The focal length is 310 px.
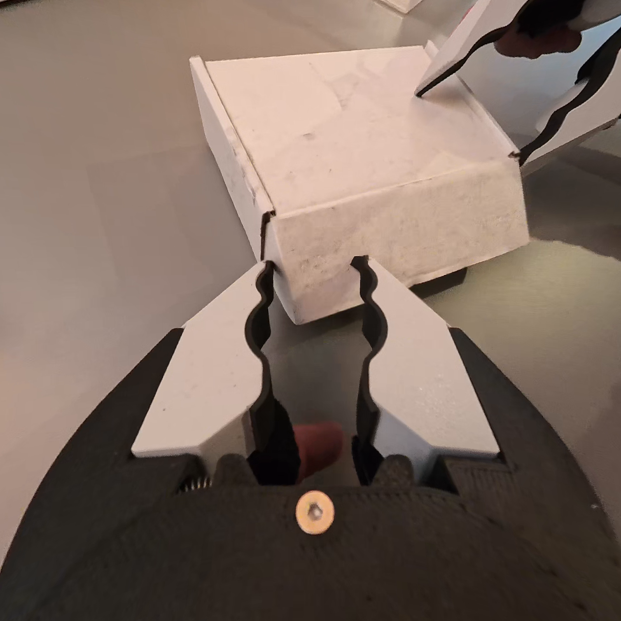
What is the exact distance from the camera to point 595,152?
276mm

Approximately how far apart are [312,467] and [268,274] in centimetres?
9.2

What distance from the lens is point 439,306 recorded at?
191 mm

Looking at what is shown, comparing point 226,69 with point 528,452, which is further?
point 226,69

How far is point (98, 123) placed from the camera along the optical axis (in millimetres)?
198

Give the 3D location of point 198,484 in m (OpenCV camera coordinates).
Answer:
(-0.023, 0.035, 0.067)

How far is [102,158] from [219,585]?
22.7cm

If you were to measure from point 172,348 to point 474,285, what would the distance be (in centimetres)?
18.6

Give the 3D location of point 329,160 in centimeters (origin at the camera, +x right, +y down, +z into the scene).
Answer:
(0.9, -7.4, 14.8)

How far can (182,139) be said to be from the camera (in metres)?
0.205

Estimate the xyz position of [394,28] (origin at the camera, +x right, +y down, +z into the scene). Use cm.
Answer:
(8.5, -28.5, 29.7)

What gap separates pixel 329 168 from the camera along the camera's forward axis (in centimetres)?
14.6

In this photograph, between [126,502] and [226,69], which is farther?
[226,69]

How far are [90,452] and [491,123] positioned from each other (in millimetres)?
233

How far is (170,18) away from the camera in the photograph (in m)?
0.246

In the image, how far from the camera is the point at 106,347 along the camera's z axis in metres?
0.153

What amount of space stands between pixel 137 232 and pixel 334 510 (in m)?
0.178

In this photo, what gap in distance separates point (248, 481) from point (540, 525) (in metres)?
0.049

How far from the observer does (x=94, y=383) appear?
14.7cm

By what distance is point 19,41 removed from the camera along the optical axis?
0.695ft
